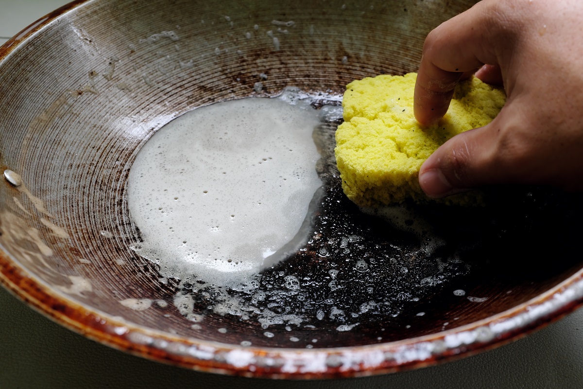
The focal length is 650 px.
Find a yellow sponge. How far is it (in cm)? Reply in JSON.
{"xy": [400, 137], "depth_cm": 34.5}
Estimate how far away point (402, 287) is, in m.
0.320
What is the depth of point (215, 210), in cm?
35.4
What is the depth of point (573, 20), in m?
0.270
